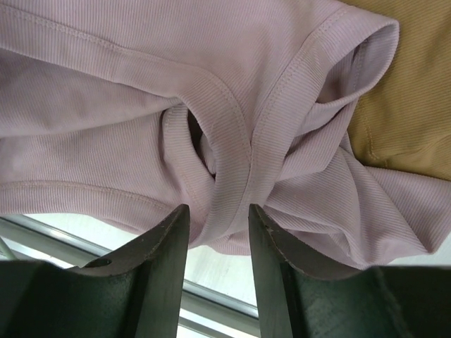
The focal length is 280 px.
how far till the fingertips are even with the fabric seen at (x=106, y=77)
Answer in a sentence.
The fabric seen at (x=106, y=77) lies ahead of the gripper tips, along the gripper axis, by 78 millimetres.
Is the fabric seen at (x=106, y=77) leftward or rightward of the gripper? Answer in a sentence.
With respect to the fingers, the fabric seen at (x=106, y=77) is located on the left.
